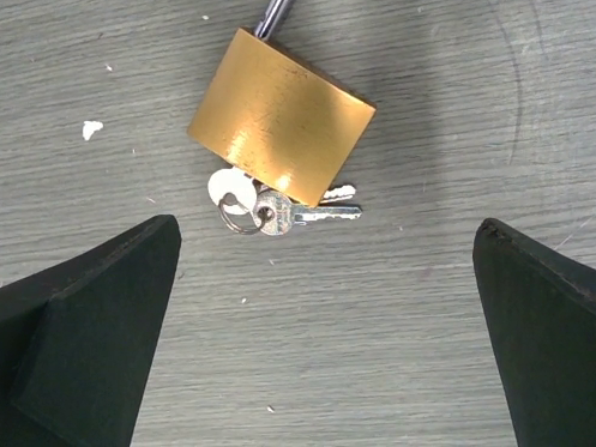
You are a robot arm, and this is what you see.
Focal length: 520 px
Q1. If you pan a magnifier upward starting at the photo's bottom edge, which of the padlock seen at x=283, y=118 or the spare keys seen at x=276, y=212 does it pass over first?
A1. The spare keys.

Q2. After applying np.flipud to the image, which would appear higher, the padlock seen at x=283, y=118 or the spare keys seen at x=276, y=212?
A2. The spare keys.

